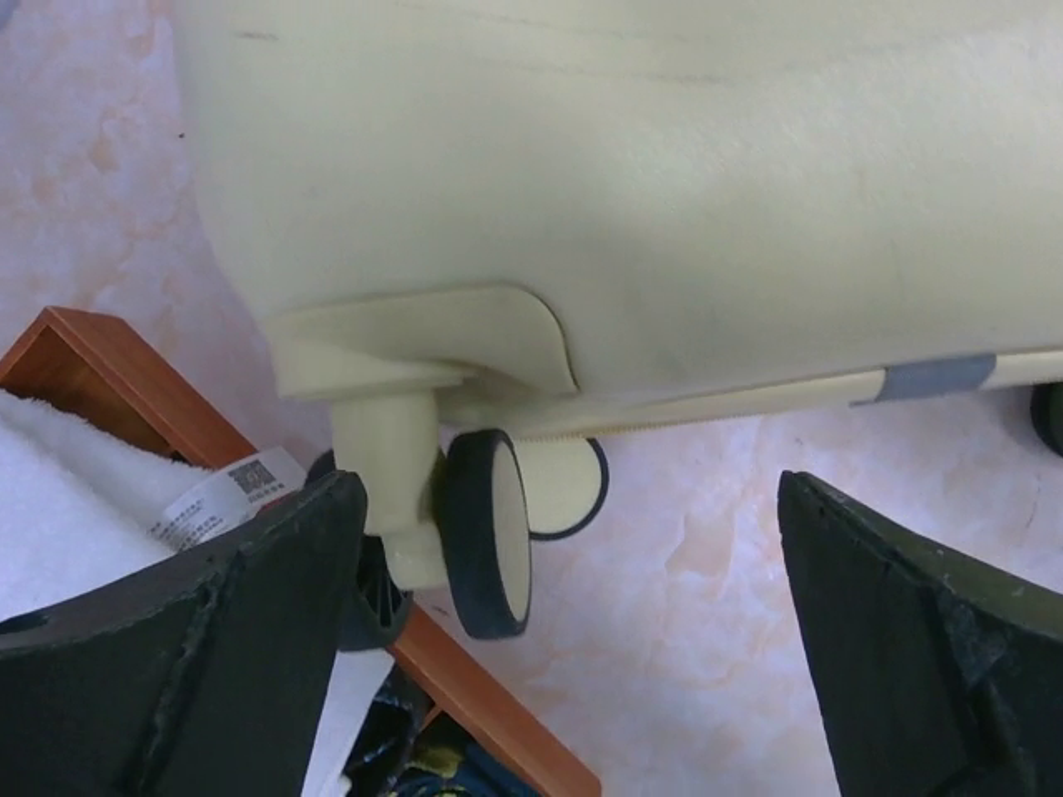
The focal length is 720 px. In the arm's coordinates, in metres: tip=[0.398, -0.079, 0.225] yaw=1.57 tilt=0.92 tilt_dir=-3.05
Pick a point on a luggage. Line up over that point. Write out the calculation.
Luggage: pixel (718, 166)
Where the gripper would land: (623, 456)
Offset right in the picture ≈ 0.030 m
Offset up in the picture ≈ 0.060 m
Picture right, in the arm's axes = (cos(yaw), sin(yaw)) = (cos(1.57), sin(1.57)) = (0.001, 1.000)
Picture up, in the arm's axes = (-sin(yaw), cos(yaw)) = (-1.000, 0.001)
Move = offset right × picture right + offset up × picture up = 0.030 × (0.001, 1.000) + 0.060 × (-1.000, 0.001) = (-0.060, 0.030) m
Target = tip + move = (0.398, -0.079) + (-0.060, 0.030) = (0.338, -0.049) m
Distance to move = √((-0.060)² + 0.030²) = 0.067 m
Lined up already (within 0.02 m)? 0.067 ≥ 0.02, so no
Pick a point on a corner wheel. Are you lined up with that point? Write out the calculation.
Corner wheel: pixel (494, 532)
Where the gripper would land: (623, 456)
Offset right in the picture ≈ -0.020 m
Offset up in the picture ≈ -0.011 m
Picture right, in the arm's axes = (cos(yaw), sin(yaw)) = (cos(1.57), sin(1.57)) = (0.001, 1.000)
Picture up, in the arm's axes = (-sin(yaw), cos(yaw)) = (-1.000, 0.001)
Move = offset right × picture right + offset up × picture up = -0.020 × (0.001, 1.000) + (-0.011) × (-1.000, 0.001) = (0.011, -0.020) m
Target = tip + move = (0.398, -0.079) + (0.011, -0.020) = (0.409, -0.099) m
Distance to move = √(0.011² + (-0.020)²) = 0.023 m
Lined up (within 0.02 m)? 0.023 ≥ 0.02, so no
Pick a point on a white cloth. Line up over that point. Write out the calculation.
White cloth: pixel (4, 482)
Where the gripper would land: (623, 456)
Offset right in the picture ≈ -0.241 m
Offset up in the picture ≈ -0.008 m
Picture right, in the arm's axes = (cos(yaw), sin(yaw)) = (cos(1.57), sin(1.57)) = (0.001, 1.000)
Picture up, in the arm's axes = (-sin(yaw), cos(yaw)) = (-1.000, 0.001)
Move = offset right × picture right + offset up × picture up = -0.241 × (0.001, 1.000) + (-0.008) × (-1.000, 0.001) = (0.008, -0.241) m
Target = tip + move = (0.398, -0.079) + (0.008, -0.241) = (0.406, -0.320) m
Distance to move = √(0.008² + (-0.241)²) = 0.241 m
Lined up already (within 0.02 m)? 0.241 ≥ 0.02, so no
